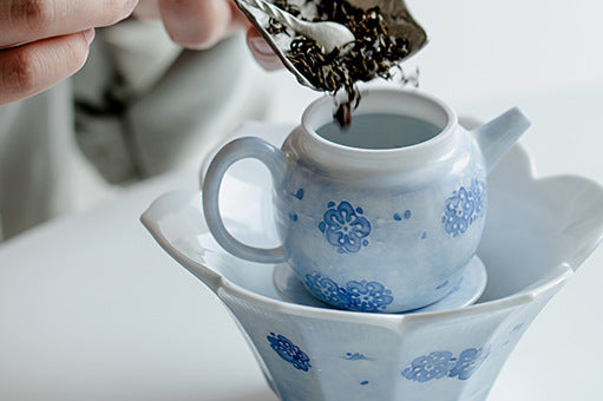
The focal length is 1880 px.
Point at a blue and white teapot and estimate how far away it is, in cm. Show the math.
Pixel: (373, 197)
Endpoints: (210, 228), (529, 124)
Size in pixels = √((529 - 210)² + (228 - 124)²) = 336 px
True size ≈ 12.1 cm
Distance from the camera = focal length · true size / size in pixels = 1880 · 12.1 / 336 = 67.7 cm
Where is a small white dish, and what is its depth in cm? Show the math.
Pixel: (450, 301)
Endpoints: (275, 287), (485, 287)
Size in pixels = 485 - 275 = 210 px
True size ≈ 8.0 cm
Distance from the camera = focal length · true size / size in pixels = 1880 · 8.0 / 210 = 71.6 cm
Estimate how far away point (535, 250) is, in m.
0.723
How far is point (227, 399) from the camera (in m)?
0.724
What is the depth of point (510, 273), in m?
0.730
